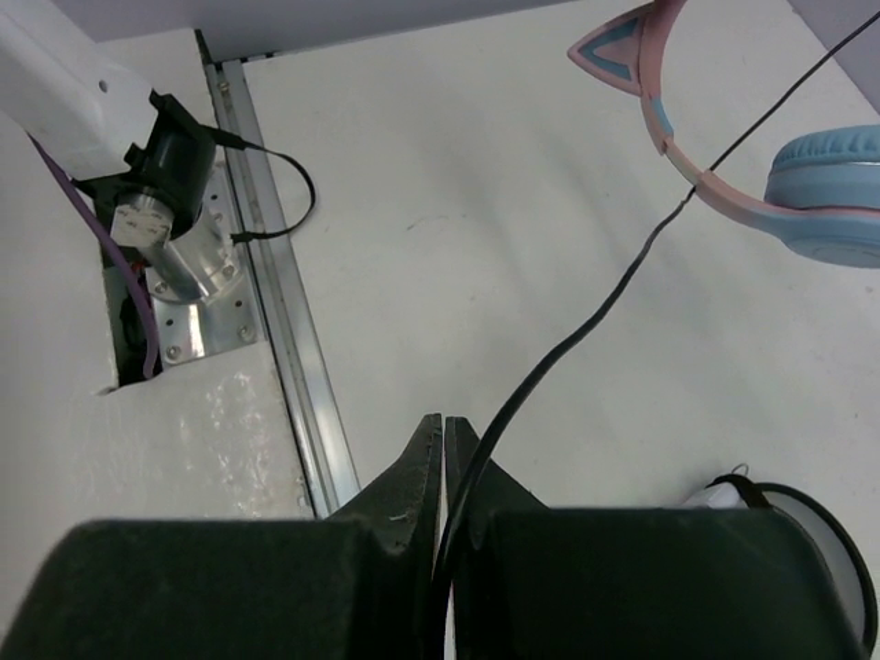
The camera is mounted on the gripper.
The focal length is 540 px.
The headphones at (820,206) — how far ahead of the fingertips along the approach axis?

Roughly 15.0 centimeters.

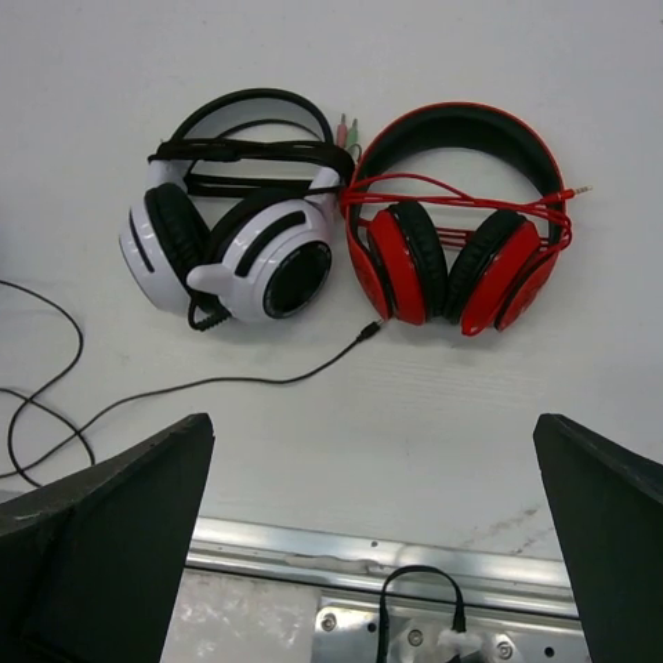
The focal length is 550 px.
The headphones at (256,268) — how far ahead of the fingertips along the approach axis?

Roughly 18.6 centimeters.

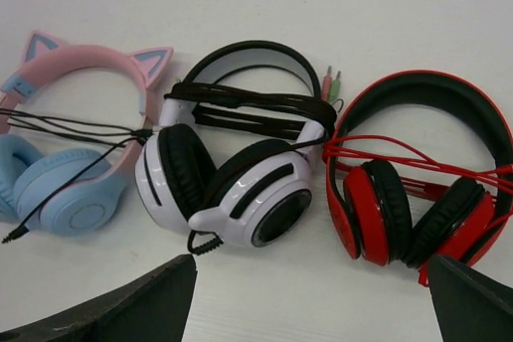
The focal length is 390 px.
The headphones at (465,219) — how far ahead of the fingertips along the approach axis?

Roughly 9.3 centimeters.

